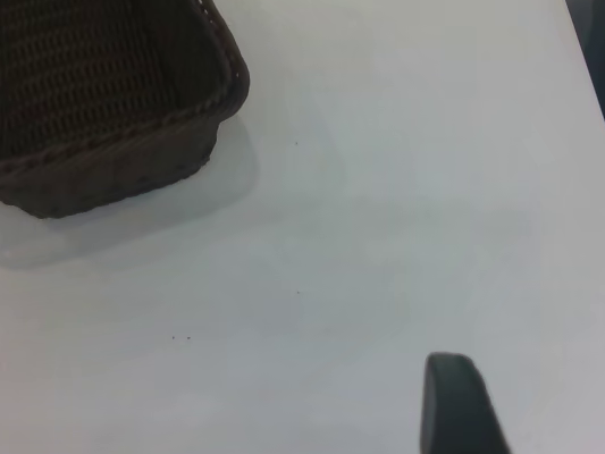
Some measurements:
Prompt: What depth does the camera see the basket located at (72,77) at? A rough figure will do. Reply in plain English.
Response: 52 centimeters.

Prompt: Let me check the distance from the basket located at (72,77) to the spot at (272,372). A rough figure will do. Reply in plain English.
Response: The distance is about 27 centimeters.

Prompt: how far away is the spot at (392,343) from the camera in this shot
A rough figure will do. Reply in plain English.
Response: It's 45 centimeters away.

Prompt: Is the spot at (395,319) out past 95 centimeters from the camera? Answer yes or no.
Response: No

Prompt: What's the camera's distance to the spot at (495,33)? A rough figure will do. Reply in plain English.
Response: Estimated at 61 centimeters.

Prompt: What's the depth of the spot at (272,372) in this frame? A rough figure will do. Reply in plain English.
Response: Looks like 44 centimeters.

